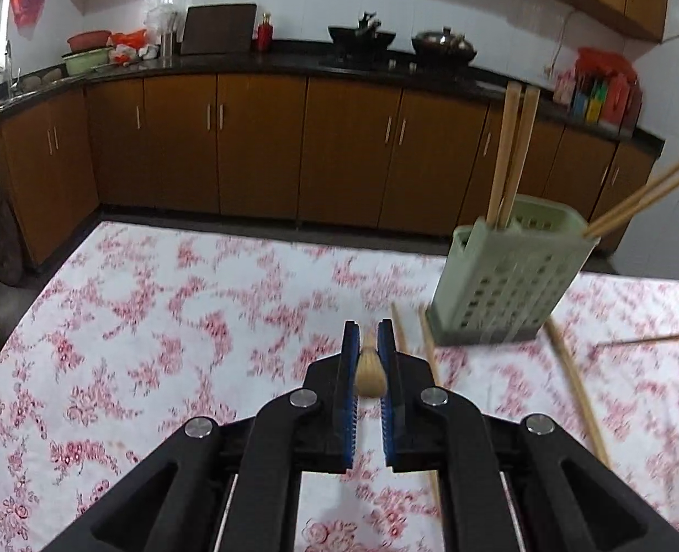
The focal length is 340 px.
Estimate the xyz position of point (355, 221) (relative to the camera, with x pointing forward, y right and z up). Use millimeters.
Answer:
(1572, 72, 253)

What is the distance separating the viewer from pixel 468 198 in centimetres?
146.9

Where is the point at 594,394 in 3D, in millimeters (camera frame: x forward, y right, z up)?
(275, 269, -136)

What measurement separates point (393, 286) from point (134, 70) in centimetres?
154.5

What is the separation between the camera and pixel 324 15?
140.4cm

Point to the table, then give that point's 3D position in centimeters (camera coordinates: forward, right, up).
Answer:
(148, 328), at (29.9, -19.0, -5.5)

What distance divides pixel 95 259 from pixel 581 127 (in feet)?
5.902

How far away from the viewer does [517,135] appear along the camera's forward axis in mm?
166

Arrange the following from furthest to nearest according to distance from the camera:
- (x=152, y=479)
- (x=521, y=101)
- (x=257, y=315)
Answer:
(x=257, y=315), (x=521, y=101), (x=152, y=479)

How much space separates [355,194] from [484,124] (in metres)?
0.652

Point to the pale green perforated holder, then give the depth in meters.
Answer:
(508, 273), 0.265 meters

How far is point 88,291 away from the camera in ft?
1.031

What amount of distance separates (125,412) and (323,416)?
243 millimetres

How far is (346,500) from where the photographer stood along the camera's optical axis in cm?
20.4

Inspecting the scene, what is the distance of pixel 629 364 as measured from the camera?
0.305 m

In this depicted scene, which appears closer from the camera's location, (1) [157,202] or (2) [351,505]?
(2) [351,505]

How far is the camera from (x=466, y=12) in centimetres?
133.5

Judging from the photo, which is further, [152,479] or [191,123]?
[191,123]

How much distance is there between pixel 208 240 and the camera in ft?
1.362
